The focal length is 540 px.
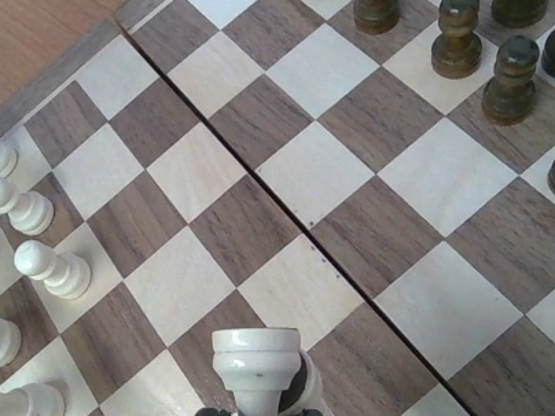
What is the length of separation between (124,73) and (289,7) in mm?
71

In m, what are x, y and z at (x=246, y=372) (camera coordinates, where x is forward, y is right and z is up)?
(0.085, -0.005, -0.026)

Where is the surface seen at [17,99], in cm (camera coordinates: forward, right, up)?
(23.4, -11.4, 4.7)

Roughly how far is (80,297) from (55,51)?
5.98 inches

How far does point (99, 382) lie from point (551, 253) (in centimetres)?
14.4

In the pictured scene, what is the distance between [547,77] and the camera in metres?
0.176

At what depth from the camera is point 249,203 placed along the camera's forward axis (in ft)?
0.602

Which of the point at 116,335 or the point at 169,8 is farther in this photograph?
the point at 169,8

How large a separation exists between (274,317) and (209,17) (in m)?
0.129

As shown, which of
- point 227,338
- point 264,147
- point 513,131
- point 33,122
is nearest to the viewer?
point 227,338

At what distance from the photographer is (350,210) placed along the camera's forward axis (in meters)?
0.173

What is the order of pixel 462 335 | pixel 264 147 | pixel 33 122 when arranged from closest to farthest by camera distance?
pixel 462 335
pixel 264 147
pixel 33 122

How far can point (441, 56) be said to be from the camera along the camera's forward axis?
180 millimetres

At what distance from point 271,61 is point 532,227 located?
0.109 metres

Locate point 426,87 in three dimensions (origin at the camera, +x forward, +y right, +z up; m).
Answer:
(0.186, 0.050, 0.040)

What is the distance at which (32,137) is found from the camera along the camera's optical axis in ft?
0.730

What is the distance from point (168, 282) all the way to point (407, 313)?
79 millimetres

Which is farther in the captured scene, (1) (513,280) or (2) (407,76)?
(2) (407,76)

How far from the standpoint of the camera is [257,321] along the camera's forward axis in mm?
166

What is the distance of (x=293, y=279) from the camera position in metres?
0.169

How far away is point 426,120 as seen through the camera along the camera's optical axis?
180 millimetres

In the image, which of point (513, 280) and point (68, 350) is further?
point (68, 350)

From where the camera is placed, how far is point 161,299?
0.178m
